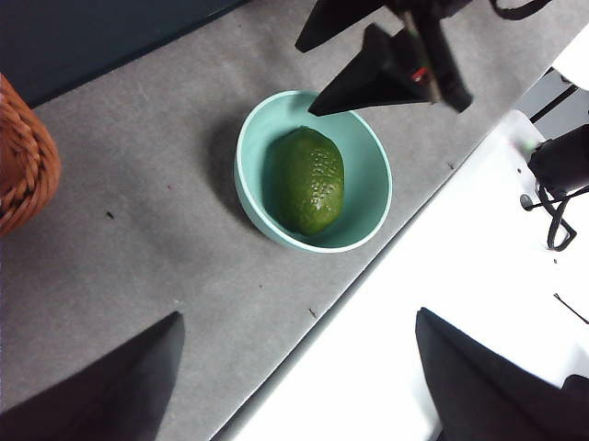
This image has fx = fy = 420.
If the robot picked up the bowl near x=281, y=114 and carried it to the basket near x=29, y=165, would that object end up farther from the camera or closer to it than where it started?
closer
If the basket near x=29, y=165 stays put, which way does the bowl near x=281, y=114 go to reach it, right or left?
left
